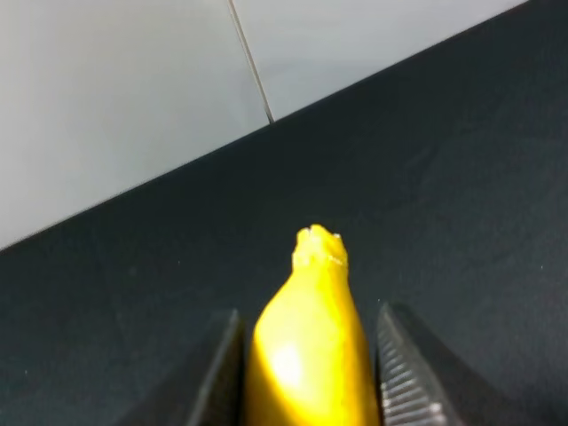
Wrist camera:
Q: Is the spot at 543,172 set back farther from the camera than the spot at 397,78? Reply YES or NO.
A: NO
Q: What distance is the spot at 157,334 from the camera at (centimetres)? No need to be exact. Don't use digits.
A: Thirty-five centimetres
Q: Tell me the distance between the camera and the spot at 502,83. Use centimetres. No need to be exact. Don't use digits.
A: Thirty-eight centimetres
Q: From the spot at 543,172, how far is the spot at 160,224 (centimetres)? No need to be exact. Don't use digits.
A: Twenty-six centimetres
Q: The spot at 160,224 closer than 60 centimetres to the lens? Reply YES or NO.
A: YES
